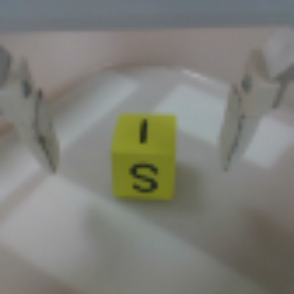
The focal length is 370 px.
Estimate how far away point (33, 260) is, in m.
0.175
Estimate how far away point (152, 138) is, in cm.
18.0
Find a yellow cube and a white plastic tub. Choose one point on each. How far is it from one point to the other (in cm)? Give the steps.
Yellow cube: pixel (145, 159), depth ≈ 17.5 cm
White plastic tub: pixel (71, 236), depth ≈ 18.4 cm
Offset across the image ≈ 5.3 cm
Depth offset = 18.4 - 17.5 = 0.9 cm
Total distance = sqrt(offset across the image^2 + depth offset^2) = sqrt(5.3^2 + 0.9^2) = 5.4 cm
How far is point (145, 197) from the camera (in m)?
0.197
